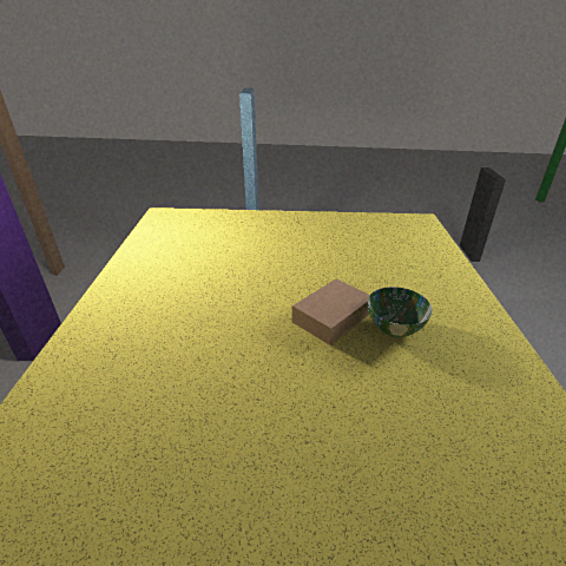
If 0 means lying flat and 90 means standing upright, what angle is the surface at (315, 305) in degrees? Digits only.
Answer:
0
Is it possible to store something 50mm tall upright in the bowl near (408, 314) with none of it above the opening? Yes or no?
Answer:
Yes.
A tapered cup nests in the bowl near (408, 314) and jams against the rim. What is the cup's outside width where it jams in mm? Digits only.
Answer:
152
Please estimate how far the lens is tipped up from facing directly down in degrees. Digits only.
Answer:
56
